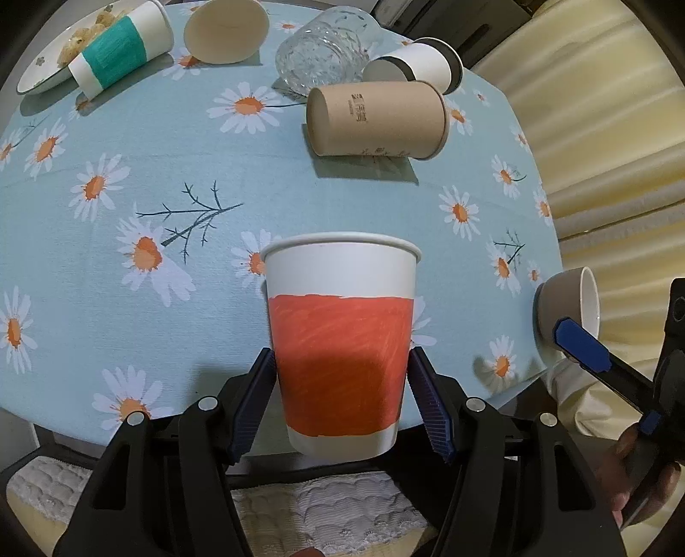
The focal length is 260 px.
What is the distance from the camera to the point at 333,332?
3.66 inches

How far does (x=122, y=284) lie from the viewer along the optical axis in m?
0.119

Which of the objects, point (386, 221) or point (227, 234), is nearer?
point (227, 234)

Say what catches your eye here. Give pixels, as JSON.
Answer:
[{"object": "orange band", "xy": [340, 342]}, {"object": "daisy-print table", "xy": [128, 172]}]

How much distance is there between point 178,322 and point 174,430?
0.082 meters

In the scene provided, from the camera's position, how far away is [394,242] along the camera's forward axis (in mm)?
95

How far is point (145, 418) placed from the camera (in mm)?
60

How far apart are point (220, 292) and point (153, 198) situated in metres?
0.080

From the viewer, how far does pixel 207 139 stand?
0.490 ft

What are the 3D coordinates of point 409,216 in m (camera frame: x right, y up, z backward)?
(0.053, 0.056, -0.201)

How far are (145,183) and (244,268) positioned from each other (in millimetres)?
96

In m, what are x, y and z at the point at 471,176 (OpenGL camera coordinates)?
(0.137, 0.119, -0.243)

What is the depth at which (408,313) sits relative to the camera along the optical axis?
106 millimetres

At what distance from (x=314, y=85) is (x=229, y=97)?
0.070m

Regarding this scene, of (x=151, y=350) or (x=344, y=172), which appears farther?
(x=344, y=172)

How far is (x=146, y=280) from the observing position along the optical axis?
126 mm

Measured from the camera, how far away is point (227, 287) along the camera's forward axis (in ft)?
0.476

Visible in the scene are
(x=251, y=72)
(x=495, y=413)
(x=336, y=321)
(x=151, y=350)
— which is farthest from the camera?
(x=251, y=72)
